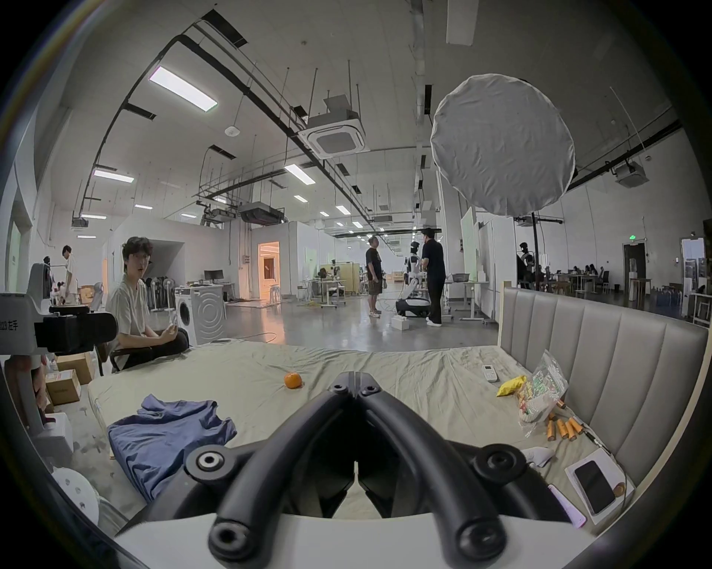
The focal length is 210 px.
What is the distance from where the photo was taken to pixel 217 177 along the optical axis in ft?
21.41

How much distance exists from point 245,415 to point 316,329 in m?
3.21

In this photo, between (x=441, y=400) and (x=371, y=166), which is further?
(x=371, y=166)

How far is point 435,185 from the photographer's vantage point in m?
6.79

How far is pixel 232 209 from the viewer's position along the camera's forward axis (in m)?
7.07

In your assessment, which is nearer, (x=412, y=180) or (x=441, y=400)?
(x=441, y=400)

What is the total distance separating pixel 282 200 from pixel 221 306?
21.970 feet

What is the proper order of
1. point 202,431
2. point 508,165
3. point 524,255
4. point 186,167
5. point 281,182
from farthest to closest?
point 281,182, point 186,167, point 524,255, point 508,165, point 202,431

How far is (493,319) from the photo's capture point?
122.39 inches

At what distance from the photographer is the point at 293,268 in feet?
24.50

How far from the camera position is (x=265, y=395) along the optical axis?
70.5 cm

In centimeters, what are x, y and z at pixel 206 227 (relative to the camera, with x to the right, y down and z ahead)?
(-574.4, -221.4, 658.1)

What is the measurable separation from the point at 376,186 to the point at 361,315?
6.08 m

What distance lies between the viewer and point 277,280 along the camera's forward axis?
780.2 centimetres

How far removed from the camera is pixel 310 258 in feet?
25.86

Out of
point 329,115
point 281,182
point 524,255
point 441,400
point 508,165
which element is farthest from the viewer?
point 281,182

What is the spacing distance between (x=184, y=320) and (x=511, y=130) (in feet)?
12.69

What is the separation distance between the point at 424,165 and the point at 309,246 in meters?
5.26

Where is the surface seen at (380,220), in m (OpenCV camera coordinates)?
(0.964, -2.537, 8.076)

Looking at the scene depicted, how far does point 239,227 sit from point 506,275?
28.116ft

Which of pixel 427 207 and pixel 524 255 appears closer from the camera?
pixel 524 255

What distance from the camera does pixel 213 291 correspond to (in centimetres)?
258.9

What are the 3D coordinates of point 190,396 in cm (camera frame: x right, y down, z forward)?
(-67.2, 45.1, 59.8)
